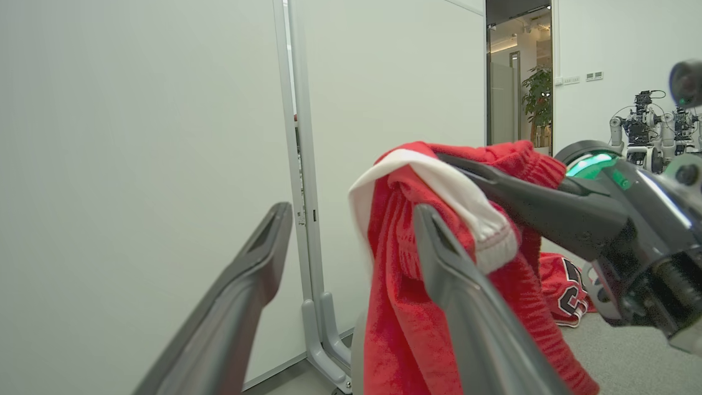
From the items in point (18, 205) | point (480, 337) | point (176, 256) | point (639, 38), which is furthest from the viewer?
point (639, 38)

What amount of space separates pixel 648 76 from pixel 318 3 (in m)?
3.824

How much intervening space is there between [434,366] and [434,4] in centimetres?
135.5

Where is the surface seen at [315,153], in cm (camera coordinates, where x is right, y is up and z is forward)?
(-10.1, 12.6, 87.4)

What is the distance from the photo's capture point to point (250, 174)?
0.756 m

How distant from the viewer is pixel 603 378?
383mm

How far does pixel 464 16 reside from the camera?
1.297m

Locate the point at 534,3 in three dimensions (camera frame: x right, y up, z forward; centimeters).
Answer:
(235.3, 249.6, 385.8)

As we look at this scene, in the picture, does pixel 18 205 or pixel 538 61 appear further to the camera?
pixel 538 61

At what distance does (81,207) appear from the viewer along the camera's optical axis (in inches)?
21.52

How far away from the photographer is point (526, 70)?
4303mm

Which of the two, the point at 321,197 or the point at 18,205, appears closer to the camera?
the point at 18,205

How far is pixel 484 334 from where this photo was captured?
0.203 ft

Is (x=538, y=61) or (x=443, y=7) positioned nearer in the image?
(x=443, y=7)

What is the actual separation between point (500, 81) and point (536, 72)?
0.463 m

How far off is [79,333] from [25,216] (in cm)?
24.3

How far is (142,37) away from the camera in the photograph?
588mm

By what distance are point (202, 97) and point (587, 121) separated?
165.95 inches

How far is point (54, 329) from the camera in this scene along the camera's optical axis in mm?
528

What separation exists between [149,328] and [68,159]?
0.379 metres

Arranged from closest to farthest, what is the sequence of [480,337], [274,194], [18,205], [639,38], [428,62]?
1. [480,337]
2. [18,205]
3. [274,194]
4. [428,62]
5. [639,38]

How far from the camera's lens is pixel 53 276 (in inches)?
20.64

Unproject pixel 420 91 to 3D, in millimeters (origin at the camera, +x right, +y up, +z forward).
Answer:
(262, 398, 1147)
